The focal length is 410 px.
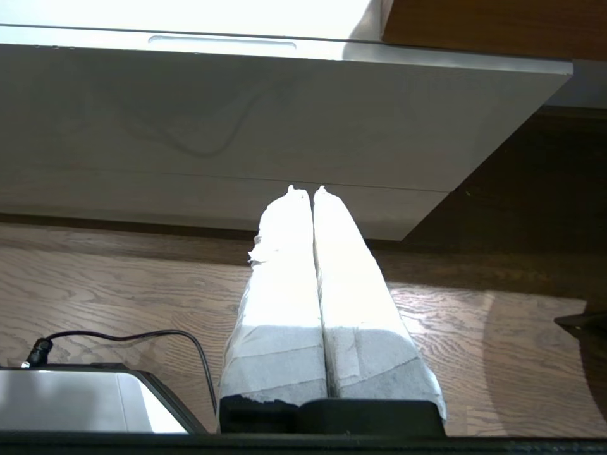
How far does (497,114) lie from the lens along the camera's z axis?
0.39 meters

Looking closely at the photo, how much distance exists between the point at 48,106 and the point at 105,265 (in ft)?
1.74

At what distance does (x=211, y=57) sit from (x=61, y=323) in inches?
29.30

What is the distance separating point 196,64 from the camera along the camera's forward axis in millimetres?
339

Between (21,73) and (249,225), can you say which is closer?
(21,73)

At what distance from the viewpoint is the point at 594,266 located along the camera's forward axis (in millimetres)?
943

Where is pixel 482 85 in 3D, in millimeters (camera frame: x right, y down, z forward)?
(150, -120, 353)

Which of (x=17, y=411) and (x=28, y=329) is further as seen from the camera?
(x=28, y=329)

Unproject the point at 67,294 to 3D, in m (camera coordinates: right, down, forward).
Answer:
(-0.510, 0.144, 0.843)

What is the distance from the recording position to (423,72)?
34.0cm

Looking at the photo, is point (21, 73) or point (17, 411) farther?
point (17, 411)

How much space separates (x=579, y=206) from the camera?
974 mm

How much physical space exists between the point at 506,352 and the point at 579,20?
73.4cm

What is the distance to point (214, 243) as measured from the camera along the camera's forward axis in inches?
35.07

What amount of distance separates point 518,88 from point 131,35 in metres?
0.33

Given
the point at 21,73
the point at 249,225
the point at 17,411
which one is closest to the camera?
the point at 21,73

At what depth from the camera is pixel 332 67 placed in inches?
13.31

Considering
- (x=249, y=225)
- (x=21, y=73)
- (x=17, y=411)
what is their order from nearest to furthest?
(x=21, y=73), (x=17, y=411), (x=249, y=225)

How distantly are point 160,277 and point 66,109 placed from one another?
51.1 centimetres

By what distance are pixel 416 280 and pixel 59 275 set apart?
77.4cm

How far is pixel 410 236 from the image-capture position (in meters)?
0.91

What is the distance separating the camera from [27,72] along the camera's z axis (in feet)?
1.17

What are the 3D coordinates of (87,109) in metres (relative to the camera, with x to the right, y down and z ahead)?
(-0.227, -0.125, 0.411)
